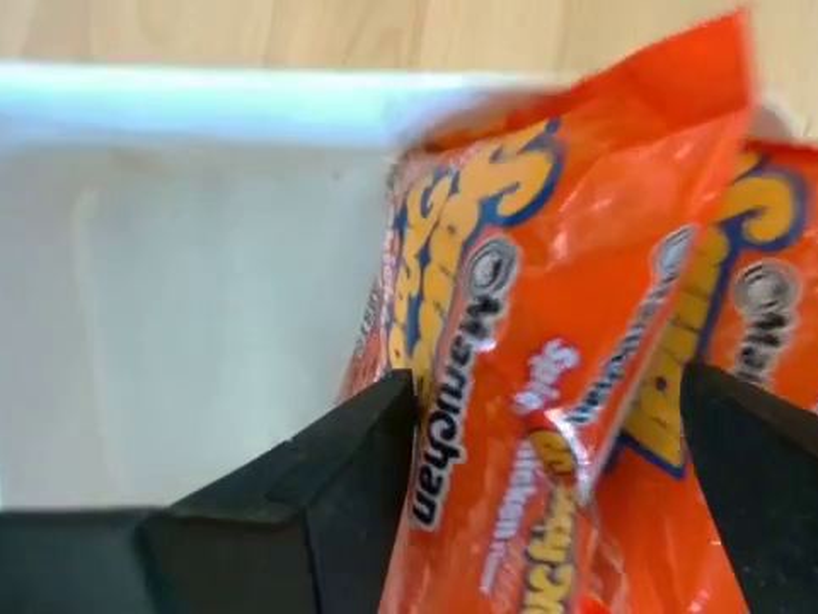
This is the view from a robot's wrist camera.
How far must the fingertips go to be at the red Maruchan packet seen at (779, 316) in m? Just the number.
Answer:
0.048
